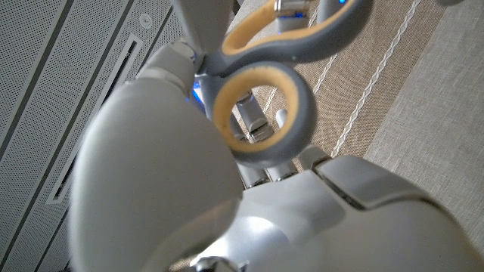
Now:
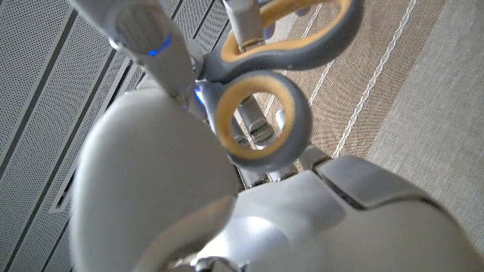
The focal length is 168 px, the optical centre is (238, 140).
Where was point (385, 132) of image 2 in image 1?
[386, 128]
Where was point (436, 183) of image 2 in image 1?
[435, 180]
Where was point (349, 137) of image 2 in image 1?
[349, 133]
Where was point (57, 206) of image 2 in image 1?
[55, 197]
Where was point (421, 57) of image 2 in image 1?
[425, 53]
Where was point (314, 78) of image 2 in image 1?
[316, 73]
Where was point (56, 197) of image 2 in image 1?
[53, 188]
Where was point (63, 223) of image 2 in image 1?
[61, 214]
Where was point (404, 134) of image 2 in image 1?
[405, 130]
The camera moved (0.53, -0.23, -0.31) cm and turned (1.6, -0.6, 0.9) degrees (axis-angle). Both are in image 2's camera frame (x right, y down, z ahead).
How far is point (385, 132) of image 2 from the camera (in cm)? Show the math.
Match in image 1: (386, 128)
Lens distortion: small
With the camera's turn undone = (386, 128) rotated by (-1.6, 0.6, -0.9) degrees = (389, 130)
Shift in x = 389 - 385 = 4 px, too small to triangulate
Depth ≈ 37.0 cm
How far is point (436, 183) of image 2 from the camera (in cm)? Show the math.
Match in image 1: (435, 180)
Lens distortion: small
With the camera's turn undone = (435, 180) rotated by (-1.6, 0.6, -0.9) degrees = (441, 182)
Shift in x = 441 - 436 = 5 px, too small to triangulate
Depth ≈ 31.9 cm
